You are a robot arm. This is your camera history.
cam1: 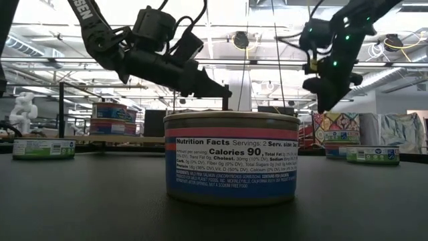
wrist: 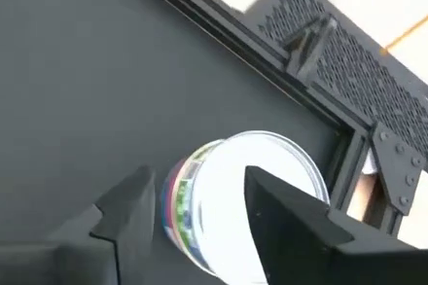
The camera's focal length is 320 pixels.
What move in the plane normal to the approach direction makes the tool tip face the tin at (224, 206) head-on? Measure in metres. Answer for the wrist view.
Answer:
Right: 0.017 metres, down: 0.043 metres
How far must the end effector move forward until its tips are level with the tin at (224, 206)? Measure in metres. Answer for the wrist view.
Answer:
0.041 metres
